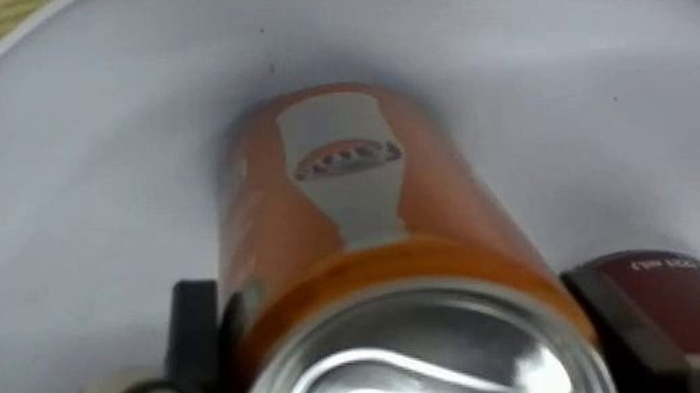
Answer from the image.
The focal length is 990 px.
Between the surface at (607, 359) and the round grey plate seen at (37, 197), the greater distance from the camera belongs to the round grey plate seen at (37, 197).
The estimated depth of the orange soda can seen at (362, 170) from the camera is 16.8cm.
With the surface at (329, 336) set to zero depth, the surface at (534, 122) sits at 10.4cm.
The range from the camera to the surface at (34, 12) is 19.5cm.
